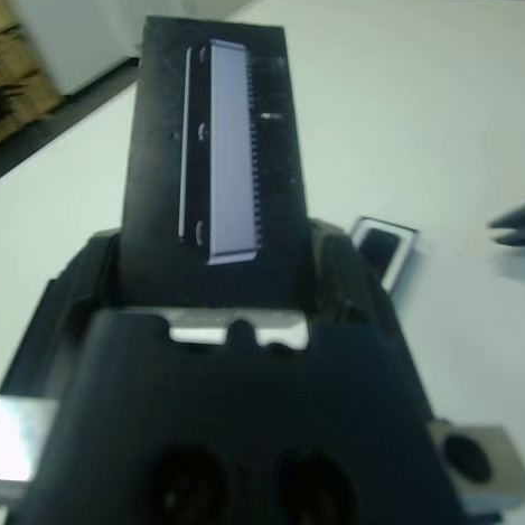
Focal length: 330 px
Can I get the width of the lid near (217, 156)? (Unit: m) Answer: About 0.05 meters across.
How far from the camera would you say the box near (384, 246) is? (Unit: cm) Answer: 27 centimeters or so.
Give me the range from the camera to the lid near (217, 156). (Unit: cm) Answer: It's 10 centimeters away.
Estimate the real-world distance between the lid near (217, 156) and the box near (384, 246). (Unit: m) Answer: ~0.21 meters
